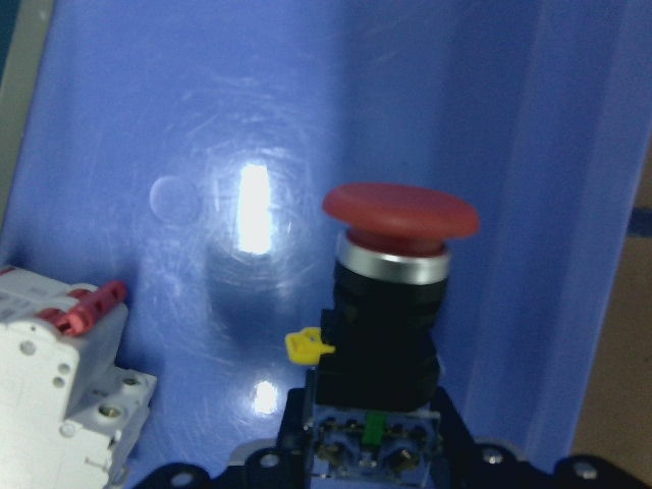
Q: Please tell me whether the surface at 482,47 or the surface at 616,301 is farther from the camera.
A: the surface at 616,301
